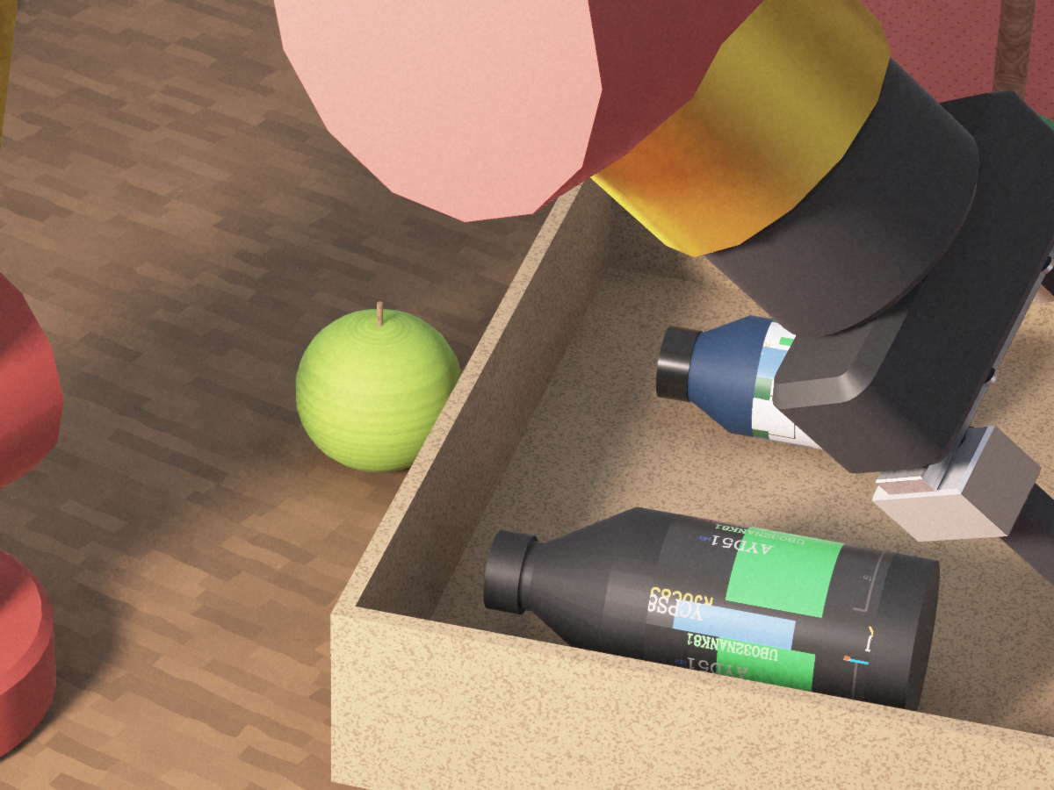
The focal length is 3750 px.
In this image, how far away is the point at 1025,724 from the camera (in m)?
1.39

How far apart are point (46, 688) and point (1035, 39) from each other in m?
2.14

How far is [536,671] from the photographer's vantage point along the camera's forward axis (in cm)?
129.9

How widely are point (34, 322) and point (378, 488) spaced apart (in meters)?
0.23

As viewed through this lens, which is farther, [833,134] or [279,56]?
[279,56]

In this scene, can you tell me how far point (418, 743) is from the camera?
1.33m

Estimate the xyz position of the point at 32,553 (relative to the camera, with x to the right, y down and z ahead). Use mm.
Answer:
(-193, 62, 1465)

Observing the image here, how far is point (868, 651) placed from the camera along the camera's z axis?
1.34m

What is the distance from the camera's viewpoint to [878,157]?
86.6 centimetres

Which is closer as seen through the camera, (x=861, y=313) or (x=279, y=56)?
(x=861, y=313)

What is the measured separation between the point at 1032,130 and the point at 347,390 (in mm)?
604

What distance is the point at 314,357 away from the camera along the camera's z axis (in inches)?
58.82

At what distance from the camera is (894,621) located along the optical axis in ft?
4.40

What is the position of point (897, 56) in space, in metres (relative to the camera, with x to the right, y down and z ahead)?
(0.329, -0.301, 3.332)

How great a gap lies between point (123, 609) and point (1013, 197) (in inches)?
23.96

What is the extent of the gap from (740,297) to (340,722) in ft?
1.23

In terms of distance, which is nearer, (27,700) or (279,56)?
(27,700)

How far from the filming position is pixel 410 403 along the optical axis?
1481 millimetres

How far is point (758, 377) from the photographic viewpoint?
1.51m

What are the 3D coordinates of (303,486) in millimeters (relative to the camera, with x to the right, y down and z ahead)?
(-90, 37, 1508)

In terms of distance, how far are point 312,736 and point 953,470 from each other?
0.52 m

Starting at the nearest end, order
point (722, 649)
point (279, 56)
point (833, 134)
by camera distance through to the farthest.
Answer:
point (833, 134)
point (722, 649)
point (279, 56)

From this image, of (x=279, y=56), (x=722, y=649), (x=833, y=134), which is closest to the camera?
(x=833, y=134)
